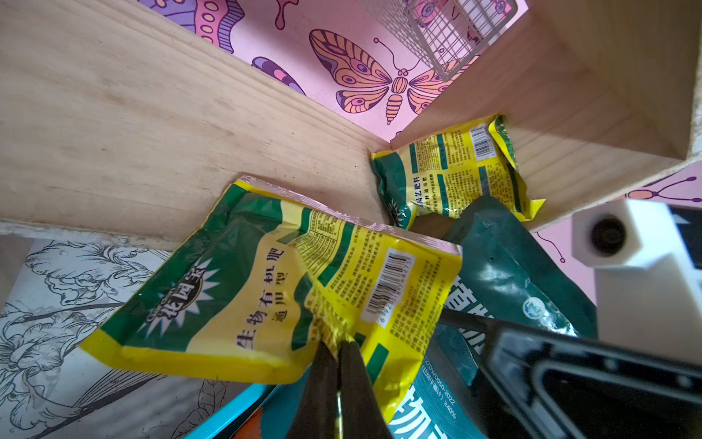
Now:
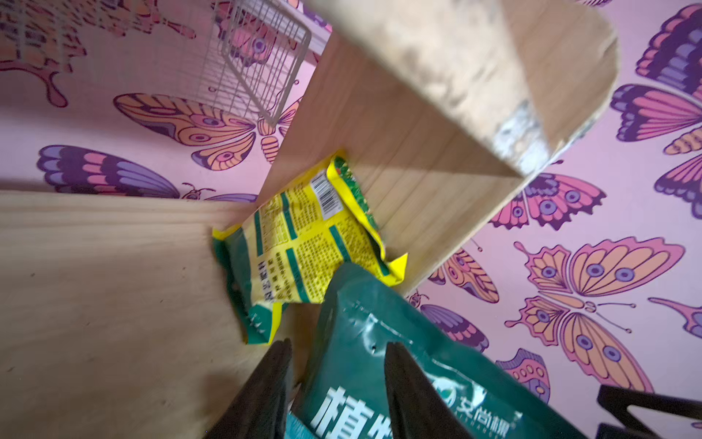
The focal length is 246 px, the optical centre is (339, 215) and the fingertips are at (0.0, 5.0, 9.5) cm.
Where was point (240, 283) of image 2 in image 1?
[393, 188]
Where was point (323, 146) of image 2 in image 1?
[481, 107]
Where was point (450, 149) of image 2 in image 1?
[621, 126]
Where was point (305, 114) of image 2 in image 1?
[470, 78]
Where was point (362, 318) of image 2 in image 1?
[488, 236]
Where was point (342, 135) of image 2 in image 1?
[506, 102]
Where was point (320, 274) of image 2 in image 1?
[462, 197]
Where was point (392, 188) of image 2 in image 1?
[545, 151]
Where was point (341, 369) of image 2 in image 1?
[462, 264]
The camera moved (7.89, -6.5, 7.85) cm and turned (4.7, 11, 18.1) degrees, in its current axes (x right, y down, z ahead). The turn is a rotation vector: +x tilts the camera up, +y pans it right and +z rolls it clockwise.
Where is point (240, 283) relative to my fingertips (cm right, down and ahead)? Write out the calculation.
Match in image 1: (393, 188)
Lens distortion: small
Corrected for the turn = (393, 188) rotated by (-4.7, -11, -18.1) degrees = (338, 201)
Disparity in x = 338 - 240 = 98 px
Pixels from centre = 338 - 339 = -1 px
Depth = (focal length × move right - pixels from centre × move ahead) / disparity = (246 × 7.89 - (-1) × 7.85) / 98 = (1940.94 - (-7.85)) / 98 = 1948.79 / 98 = 19.9 cm
Right of the camera ≈ -8.0 cm
Down from the camera ≈ 5.2 cm
Offset = (right, down, depth) - fingertips = (-8.0, 5.2, 19.9) - (0.0, 5.0, 9.5) = (-8.0, 0.2, 10.4) cm
Is that point where the fingertips would close? no
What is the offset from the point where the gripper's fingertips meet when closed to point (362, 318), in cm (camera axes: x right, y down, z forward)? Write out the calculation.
Match in image 1: (488, 236)
Lens distortion: small
Corrected for the turn = (488, 236) rotated by (-4.7, -11, -18.1) degrees = (433, 217)
Disparity in y = 217 - 318 = -101 px
Pixels from centre = 217 - 215 = 2 px
Depth = (focal length × move down - pixels from centre × move ahead) / disparity = (246 × (-6.5) - 2 × 7.85) / (-101) = (-1599 - 15.7) / (-101) = -1614.7 / (-101) = 16.0 cm
Right of the camera ≈ 1.5 cm
Down from the camera ≈ 6.3 cm
Offset = (right, down, depth) - fingertips = (1.5, 6.3, 16.0) - (0.0, 5.0, 9.5) = (1.5, 1.3, 6.5) cm
Is that point where the fingertips would close? no
